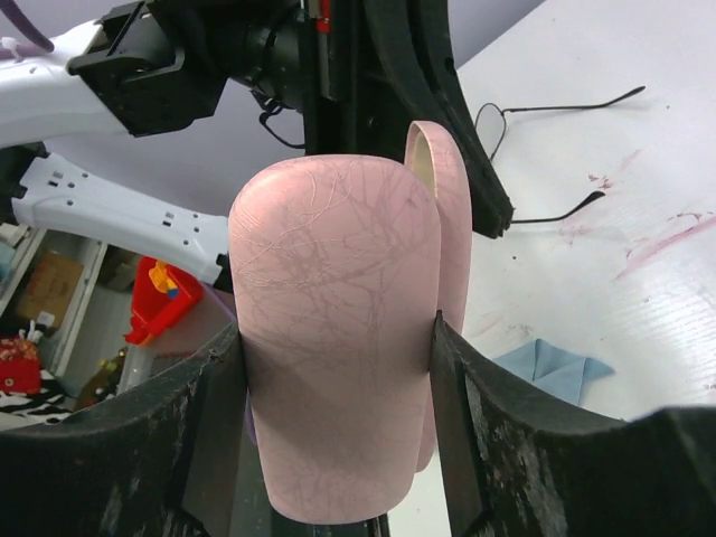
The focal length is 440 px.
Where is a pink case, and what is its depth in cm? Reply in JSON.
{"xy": [333, 239], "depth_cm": 10.5}
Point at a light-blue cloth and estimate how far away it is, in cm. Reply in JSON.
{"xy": [557, 371], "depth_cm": 32.7}
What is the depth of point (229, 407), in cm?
10.8
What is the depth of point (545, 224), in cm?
40.6
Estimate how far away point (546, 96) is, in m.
0.478
